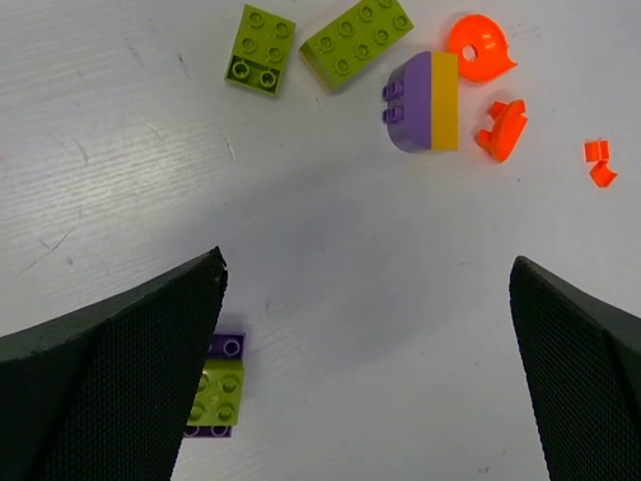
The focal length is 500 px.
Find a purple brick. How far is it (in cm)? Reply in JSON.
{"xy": [406, 117], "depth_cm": 31.7}
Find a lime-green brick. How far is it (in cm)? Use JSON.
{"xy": [361, 34], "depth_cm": 29.6}
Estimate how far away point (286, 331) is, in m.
0.324
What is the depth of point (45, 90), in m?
0.275
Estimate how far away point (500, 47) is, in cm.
35.5
